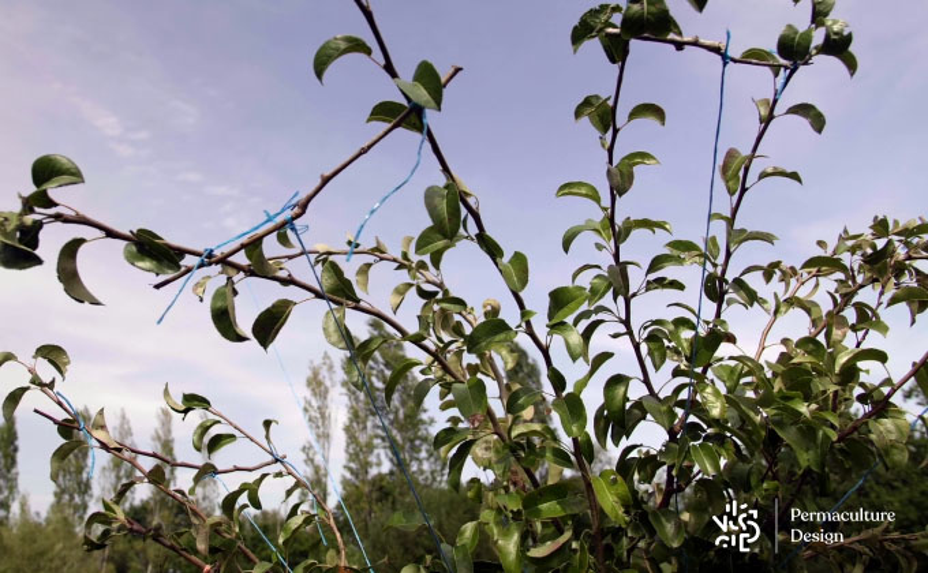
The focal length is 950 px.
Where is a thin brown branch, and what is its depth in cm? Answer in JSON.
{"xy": [703, 47], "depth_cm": 92.7}
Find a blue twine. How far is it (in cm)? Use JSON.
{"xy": [707, 227], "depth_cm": 101.0}
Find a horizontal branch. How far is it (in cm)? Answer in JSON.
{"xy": [156, 454], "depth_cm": 113.5}
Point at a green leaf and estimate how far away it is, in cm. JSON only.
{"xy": [73, 273], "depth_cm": 85.3}
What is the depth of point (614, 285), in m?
1.01
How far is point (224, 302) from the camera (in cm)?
90.2
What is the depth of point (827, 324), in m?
1.26
